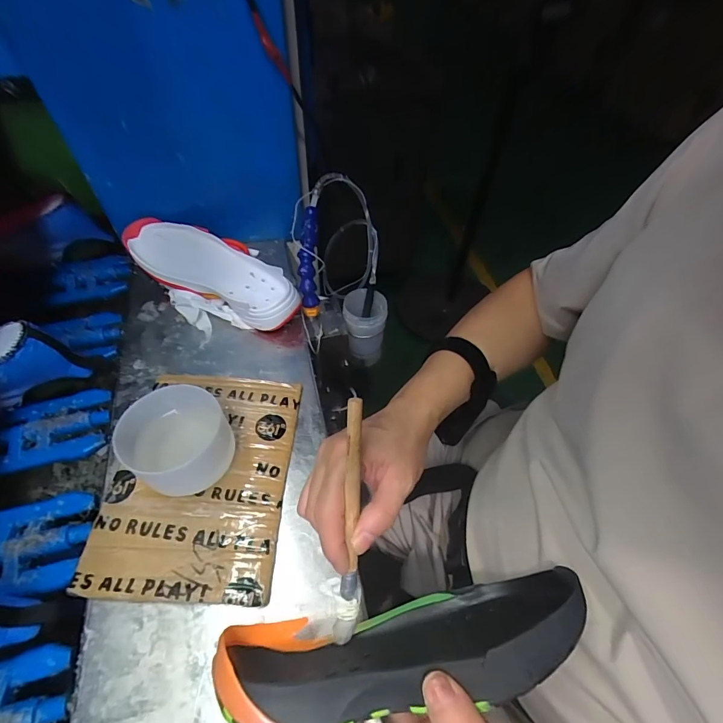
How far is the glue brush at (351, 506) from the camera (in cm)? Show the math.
Opposite edges: (361, 399), (346, 642)
Physical size across the line of sight: about 17.3 cm
Size in the image = sqrt((361 - 346)^2 + (642 - 399)^2) = 243 px
Focal length: about 390 px
Depth = focal length * physical size / size in the image = 390 * 17.3 / 243 = 27.8 cm
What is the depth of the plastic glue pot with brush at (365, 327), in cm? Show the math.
Opposite edges: (377, 291), (364, 365)
Physical size across the line of sight: about 13.2 cm
Size in the image = sqrt((377 - 364)^2 + (365 - 291)^2) = 75 px
Depth = focal length * physical size / size in the image = 390 * 13.2 / 75 = 68.6 cm
